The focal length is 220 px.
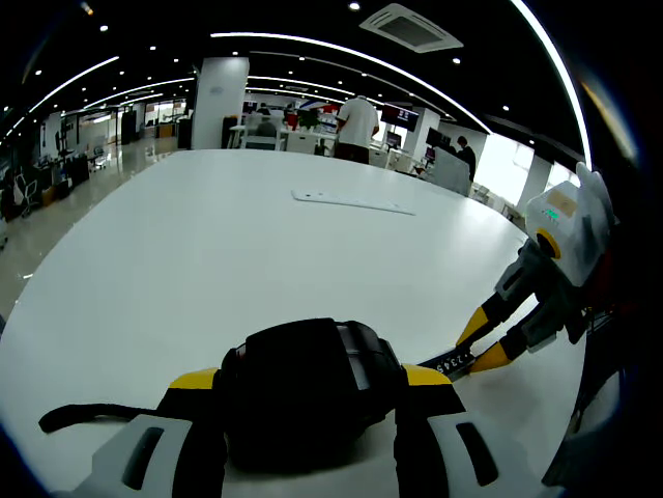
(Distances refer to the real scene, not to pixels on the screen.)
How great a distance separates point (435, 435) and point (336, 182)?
581 mm

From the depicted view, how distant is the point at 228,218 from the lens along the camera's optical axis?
0.295m

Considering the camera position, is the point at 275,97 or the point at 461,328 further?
the point at 275,97

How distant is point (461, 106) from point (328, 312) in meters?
6.174

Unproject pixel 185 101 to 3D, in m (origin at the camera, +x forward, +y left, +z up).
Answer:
(3.639, 3.387, 4.105)

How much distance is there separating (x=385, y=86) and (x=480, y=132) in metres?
3.068

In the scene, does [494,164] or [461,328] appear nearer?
[461,328]

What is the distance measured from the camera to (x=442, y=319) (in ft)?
0.698

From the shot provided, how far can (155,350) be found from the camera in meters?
0.123

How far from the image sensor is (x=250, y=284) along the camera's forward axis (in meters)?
0.202

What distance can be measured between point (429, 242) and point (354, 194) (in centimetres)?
21.4

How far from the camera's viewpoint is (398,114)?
10.663ft

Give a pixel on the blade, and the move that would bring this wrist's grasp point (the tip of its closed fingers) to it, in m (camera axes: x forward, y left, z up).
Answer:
[455, 362], offset (0.041, -0.119, -0.031)

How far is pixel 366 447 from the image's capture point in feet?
0.335

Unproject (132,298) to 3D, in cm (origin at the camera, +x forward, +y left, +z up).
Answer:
(14.9, 17.7, -3.3)

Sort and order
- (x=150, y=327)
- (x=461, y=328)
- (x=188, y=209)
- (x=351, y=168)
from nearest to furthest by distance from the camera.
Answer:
1. (x=150, y=327)
2. (x=461, y=328)
3. (x=188, y=209)
4. (x=351, y=168)

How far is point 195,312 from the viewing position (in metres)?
0.161

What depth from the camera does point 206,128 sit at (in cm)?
392.0

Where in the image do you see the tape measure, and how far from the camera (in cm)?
[311,389], 6.1 cm
